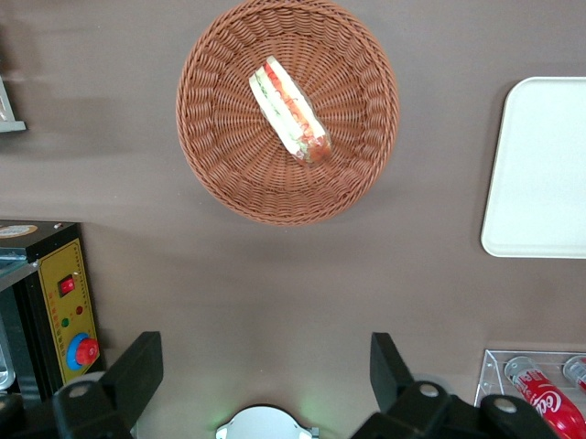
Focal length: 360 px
Q1. distance from camera to the surface at (356, 395), in centimeters?
A1. Roughly 66.6 centimetres.

Q2. Can you tell how far the surface at (499, 140) is from the camera, in centimeters?
A2. Roughly 51.2 centimetres.

Q3. What is the distance between the camera and the surface at (554, 412), in centimeters?
A3. Roughly 52.9 centimetres.

Q4. From the camera, how far is the surface at (324, 236), in centimeters?
A4. Roughly 57.2 centimetres.

